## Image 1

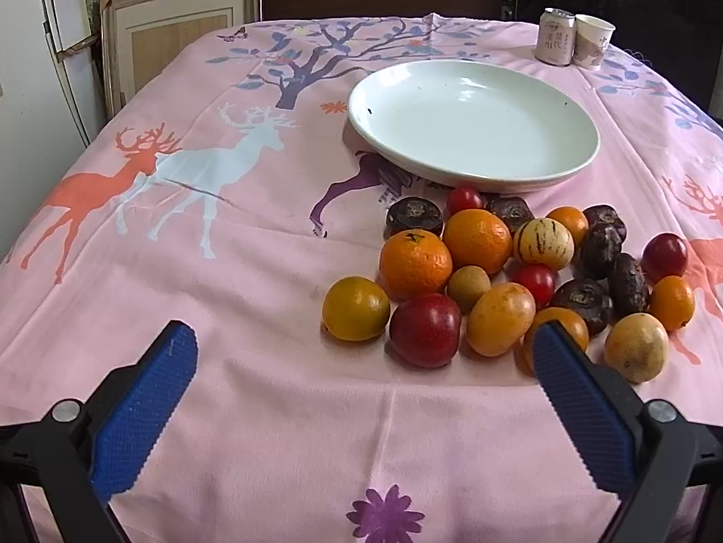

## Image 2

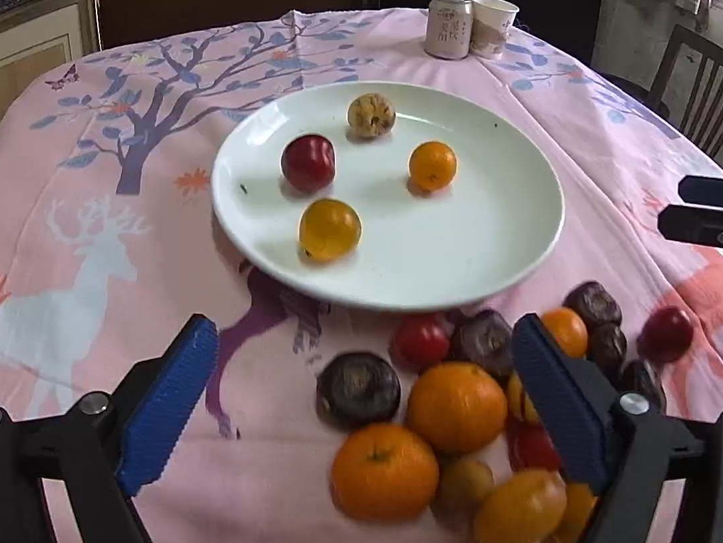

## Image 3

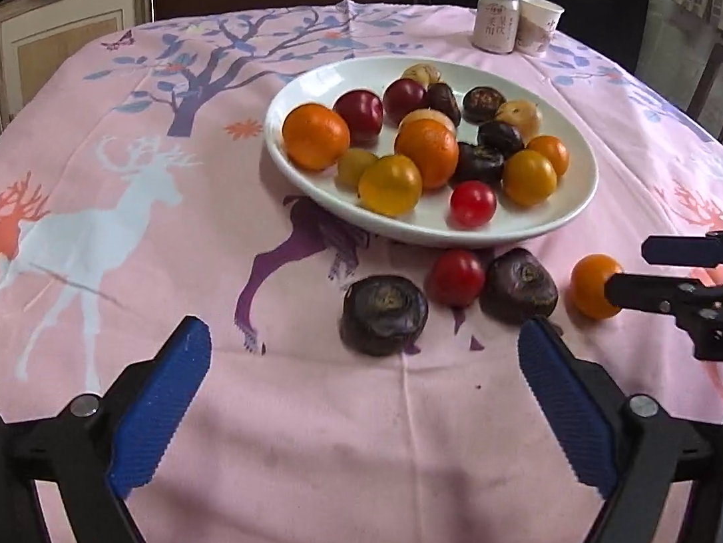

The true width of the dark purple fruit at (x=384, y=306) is 1.6 inches.
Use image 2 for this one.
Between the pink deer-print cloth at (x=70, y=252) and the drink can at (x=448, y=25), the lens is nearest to the pink deer-print cloth.
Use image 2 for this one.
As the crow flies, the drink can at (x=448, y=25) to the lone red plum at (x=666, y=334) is 18.6 inches.
